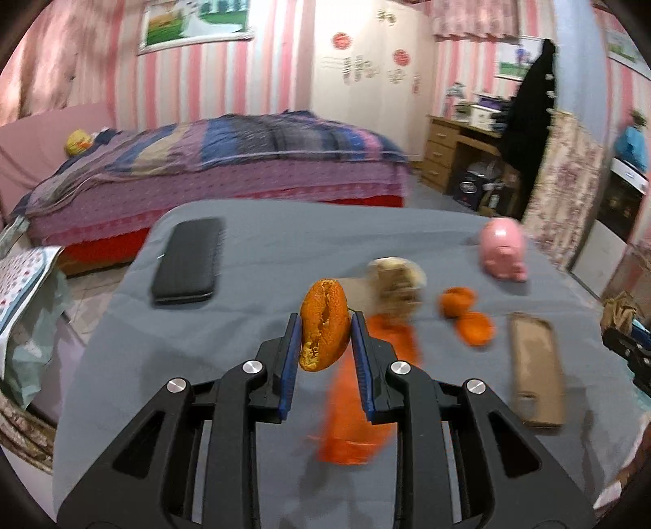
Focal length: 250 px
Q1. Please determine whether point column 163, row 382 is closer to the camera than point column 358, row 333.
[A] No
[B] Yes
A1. A

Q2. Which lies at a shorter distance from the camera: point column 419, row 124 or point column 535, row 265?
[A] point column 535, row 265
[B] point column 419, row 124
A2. A

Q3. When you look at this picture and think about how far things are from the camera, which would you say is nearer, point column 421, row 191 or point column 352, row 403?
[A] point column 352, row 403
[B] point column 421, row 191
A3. A

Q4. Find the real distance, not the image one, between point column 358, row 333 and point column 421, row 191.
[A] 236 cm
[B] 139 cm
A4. A

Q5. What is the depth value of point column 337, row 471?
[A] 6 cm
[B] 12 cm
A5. B

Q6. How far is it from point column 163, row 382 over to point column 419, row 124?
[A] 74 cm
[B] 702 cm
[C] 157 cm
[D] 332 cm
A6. D

